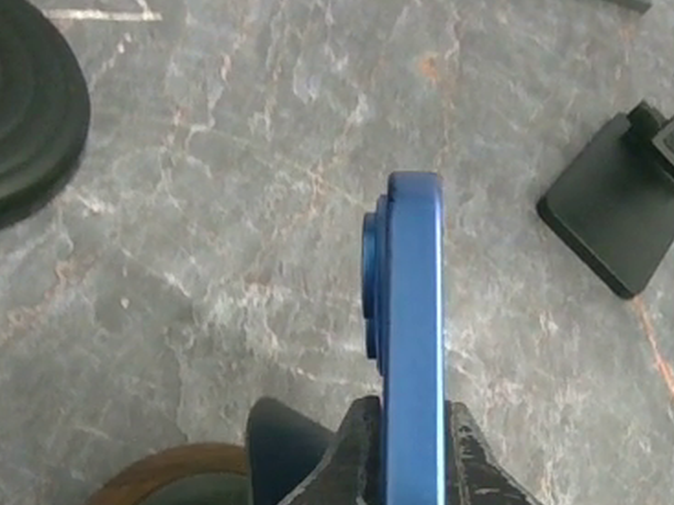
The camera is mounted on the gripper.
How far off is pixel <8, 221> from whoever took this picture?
28.4 cm
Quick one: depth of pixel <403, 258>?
10.4 cm
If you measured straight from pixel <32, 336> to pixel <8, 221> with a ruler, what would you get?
4.2 cm
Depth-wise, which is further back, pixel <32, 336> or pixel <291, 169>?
pixel <291, 169>
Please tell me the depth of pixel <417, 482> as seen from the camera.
9.1 cm
